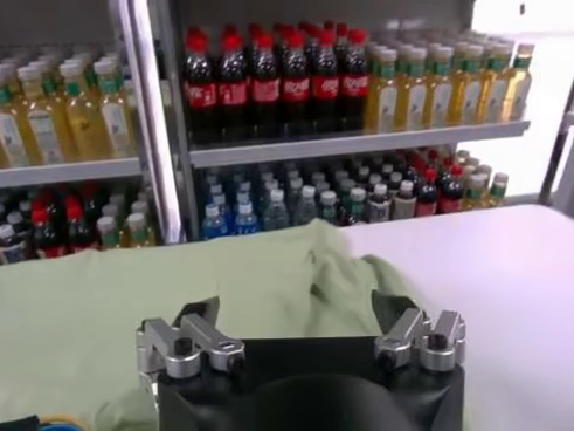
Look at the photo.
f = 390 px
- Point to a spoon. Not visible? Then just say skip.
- skip
